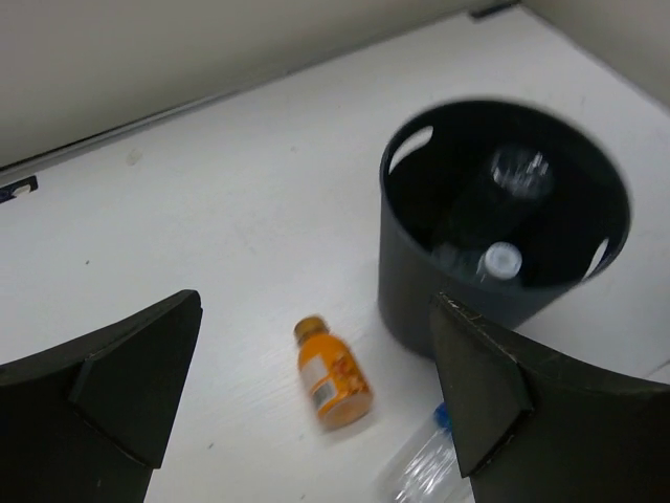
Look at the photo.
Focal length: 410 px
If a robot asked for the leftmost of the white cap near 500,261 and the short orange bottle near 333,379 picked the white cap near 500,261, did it make a mistake?
Answer:
yes
After spinning the image half a turn, is the dark bin near 584,215 on the left-hand side?
Answer:
yes
Would denying that the short orange bottle near 333,379 is to the right of the white cap near 500,261 be a mistake?
Answer:
no
Is the dark bin near 584,215 less or more of a hazard to an arm working on the left side of the view than to one on the right?
Answer:
less
If objects were handed over in order from the top of the image to the bottom, which of the short orange bottle near 333,379 or the white cap near 500,261 would be handed over first?
Answer:
the white cap
If you crop this photo a little at a time from the top edge, which of the short orange bottle near 333,379 or the white cap near 500,261 gets cut off first?
Answer:
the white cap
